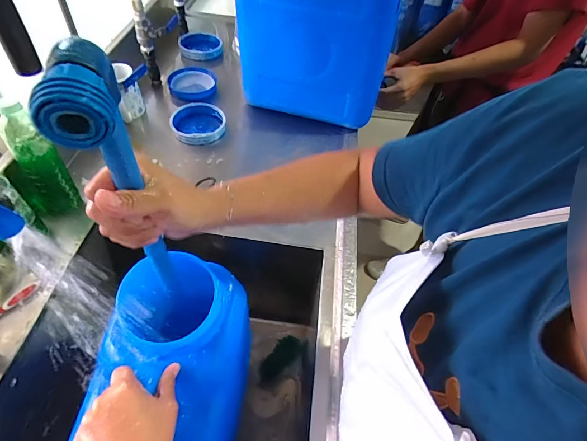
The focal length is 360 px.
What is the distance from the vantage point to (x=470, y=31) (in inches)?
40.63

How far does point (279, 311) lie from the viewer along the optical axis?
90.1 centimetres

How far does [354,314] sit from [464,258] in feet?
1.139

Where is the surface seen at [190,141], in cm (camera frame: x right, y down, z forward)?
(-22.9, -17.5, 79.0)

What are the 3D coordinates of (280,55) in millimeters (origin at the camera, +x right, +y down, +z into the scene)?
(-28, -362, 780)

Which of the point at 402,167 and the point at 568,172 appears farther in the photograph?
the point at 402,167

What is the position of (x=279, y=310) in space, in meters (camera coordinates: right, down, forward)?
(-0.035, 0.229, 0.901)

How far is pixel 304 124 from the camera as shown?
0.864 m

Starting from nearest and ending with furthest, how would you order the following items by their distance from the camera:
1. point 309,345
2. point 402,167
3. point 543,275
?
point 543,275
point 402,167
point 309,345

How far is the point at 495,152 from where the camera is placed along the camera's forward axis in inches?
9.82

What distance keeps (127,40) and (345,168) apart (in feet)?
2.424

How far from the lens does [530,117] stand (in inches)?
9.33

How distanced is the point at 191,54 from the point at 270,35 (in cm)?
36.9

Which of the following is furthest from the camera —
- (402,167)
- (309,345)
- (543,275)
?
(309,345)

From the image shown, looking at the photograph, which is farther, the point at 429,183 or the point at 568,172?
the point at 429,183

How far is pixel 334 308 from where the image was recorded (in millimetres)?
591

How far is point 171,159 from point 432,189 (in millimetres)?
599

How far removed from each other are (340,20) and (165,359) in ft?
2.189

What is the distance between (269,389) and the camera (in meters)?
0.827

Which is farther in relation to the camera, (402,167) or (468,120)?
(402,167)

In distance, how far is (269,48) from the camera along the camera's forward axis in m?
0.772

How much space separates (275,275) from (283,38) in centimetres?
52.4

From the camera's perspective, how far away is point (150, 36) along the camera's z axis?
0.834 m
